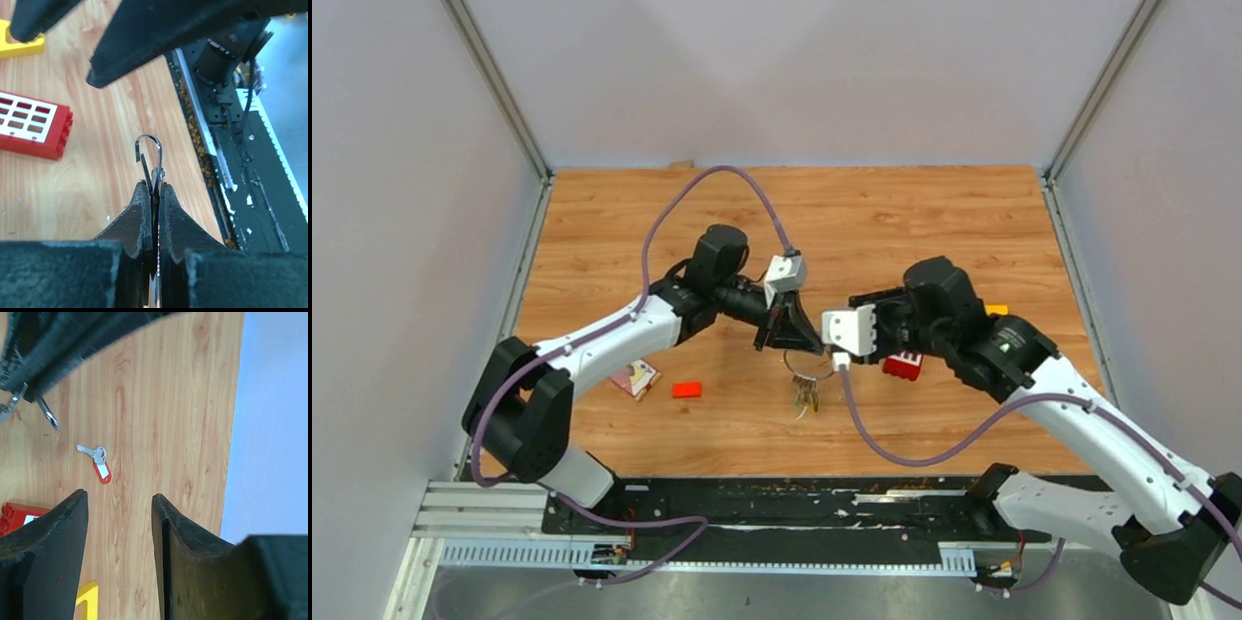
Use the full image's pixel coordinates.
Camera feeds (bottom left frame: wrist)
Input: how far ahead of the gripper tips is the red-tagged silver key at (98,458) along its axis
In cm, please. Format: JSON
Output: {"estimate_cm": 18.7}
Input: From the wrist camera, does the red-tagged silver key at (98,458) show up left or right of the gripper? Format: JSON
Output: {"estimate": "left"}
